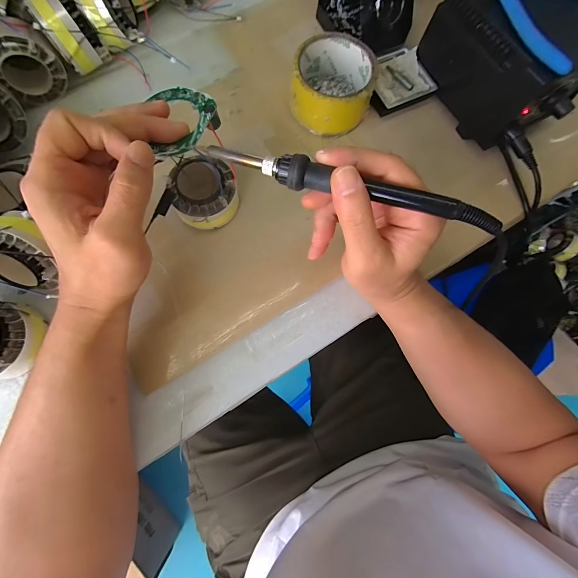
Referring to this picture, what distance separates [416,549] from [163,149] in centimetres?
40.3

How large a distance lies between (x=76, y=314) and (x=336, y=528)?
0.340 meters

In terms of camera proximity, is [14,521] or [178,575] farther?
[178,575]

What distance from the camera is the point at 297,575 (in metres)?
0.301

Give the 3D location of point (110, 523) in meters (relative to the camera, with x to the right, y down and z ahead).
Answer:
(-0.129, 0.169, 0.216)

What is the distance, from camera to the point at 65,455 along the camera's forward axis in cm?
19.9

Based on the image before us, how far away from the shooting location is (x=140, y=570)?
68.4 centimetres

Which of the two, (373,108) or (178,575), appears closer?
(373,108)

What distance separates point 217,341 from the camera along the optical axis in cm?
28.6

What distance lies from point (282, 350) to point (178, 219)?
16.8 cm

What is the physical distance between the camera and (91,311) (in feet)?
0.654

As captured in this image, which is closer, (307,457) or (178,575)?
(307,457)

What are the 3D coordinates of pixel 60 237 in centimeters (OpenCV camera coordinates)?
(-13.2, -3.0, 17.3)

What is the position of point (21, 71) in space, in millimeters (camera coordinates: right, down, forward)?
(-266, -216, 298)

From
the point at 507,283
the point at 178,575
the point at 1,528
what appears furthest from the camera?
the point at 178,575

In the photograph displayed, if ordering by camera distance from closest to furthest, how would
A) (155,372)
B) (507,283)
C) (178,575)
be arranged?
1. (155,372)
2. (507,283)
3. (178,575)

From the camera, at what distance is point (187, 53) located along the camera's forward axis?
353mm

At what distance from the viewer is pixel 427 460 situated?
41.4 centimetres

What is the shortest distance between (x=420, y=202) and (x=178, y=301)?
0.757 ft

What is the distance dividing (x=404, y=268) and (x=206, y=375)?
0.642 feet

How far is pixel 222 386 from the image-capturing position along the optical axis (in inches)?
10.92

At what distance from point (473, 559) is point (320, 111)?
16.44 inches

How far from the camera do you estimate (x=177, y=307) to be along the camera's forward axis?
0.972 ft
